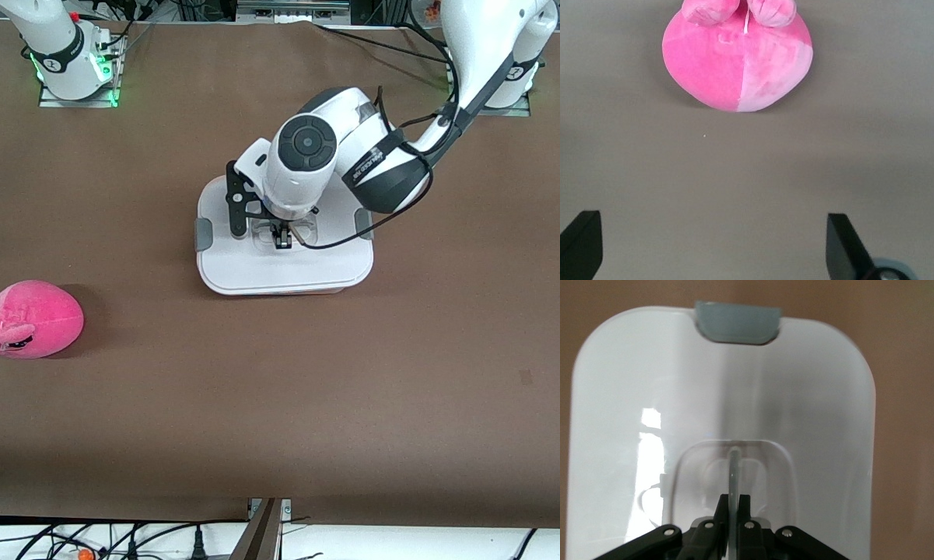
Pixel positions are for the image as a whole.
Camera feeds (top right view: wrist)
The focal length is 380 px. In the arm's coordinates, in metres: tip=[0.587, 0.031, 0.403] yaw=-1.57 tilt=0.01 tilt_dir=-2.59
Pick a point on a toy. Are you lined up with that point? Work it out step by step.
Toy: pixel (739, 53)
Spot straight below the gripper: (730, 103)
Gap right in the image ≈ 0.011 m
Gap up in the image ≈ 0.061 m
Image right, in the arm's axes = (cos(yaw), sin(yaw)) = (cos(-1.57), sin(-1.57)) = (0.001, -1.000)
Image up, in the arm's axes = (-sin(yaw), cos(yaw)) = (1.000, 0.001)
Move = gap right × image right + gap up × image up = 0.011 × (0.001, -1.000) + 0.061 × (1.000, 0.001) = (0.061, -0.011) m
Goal = tip + move = (0.587, 0.031) + (0.061, -0.011) = (0.648, 0.020) m
Distance to move = √(0.061² + (-0.011)²) = 0.062 m
Lined up (within 0.02 m)? 0.062 ≥ 0.02, so no
